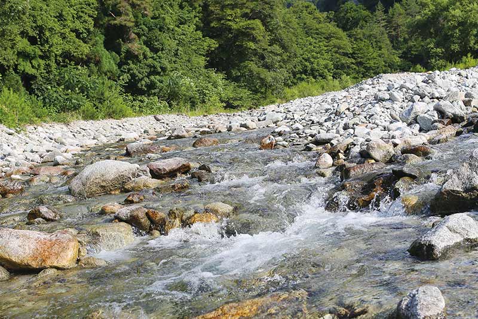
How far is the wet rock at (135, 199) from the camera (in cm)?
635.5
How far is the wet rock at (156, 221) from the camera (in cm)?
531.6
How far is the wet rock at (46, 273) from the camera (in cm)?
400.8
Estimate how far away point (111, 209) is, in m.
5.906
